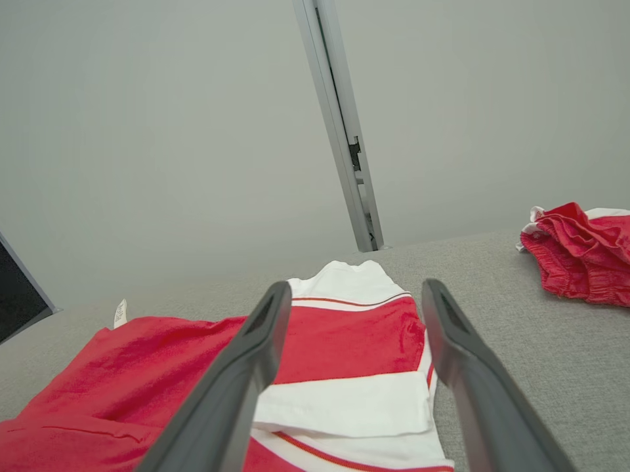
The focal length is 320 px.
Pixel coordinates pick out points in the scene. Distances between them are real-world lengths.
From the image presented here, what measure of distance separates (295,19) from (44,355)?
2.310 ft

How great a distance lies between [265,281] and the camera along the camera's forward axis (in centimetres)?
48.2

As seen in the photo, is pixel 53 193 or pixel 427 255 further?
pixel 53 193

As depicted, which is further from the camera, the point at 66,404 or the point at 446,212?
the point at 446,212

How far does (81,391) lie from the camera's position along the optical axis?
34.2 centimetres

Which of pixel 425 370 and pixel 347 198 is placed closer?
pixel 425 370

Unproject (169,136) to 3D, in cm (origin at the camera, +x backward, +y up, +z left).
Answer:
(-75.0, 22.1, 32.0)

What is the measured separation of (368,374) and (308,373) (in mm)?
48

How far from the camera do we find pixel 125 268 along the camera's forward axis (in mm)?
923

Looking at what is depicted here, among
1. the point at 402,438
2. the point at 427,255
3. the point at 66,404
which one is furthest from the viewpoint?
the point at 427,255

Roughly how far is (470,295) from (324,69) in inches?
21.08

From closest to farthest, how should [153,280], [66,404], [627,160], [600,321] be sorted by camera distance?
1. [600,321]
2. [66,404]
3. [627,160]
4. [153,280]

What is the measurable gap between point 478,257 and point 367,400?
23.9 cm

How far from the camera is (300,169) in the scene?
2.394 feet

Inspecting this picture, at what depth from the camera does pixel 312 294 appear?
375 mm

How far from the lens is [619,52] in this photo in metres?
0.50

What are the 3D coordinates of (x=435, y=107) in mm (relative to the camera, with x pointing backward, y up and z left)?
(-619, 258, -241)

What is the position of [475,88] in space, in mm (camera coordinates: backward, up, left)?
(-588, 286, -310)

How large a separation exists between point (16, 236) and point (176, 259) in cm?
44.4

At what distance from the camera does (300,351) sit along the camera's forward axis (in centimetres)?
29.1

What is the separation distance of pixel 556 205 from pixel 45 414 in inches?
34.04

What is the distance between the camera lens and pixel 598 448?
0.16 metres

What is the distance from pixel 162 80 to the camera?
702 mm
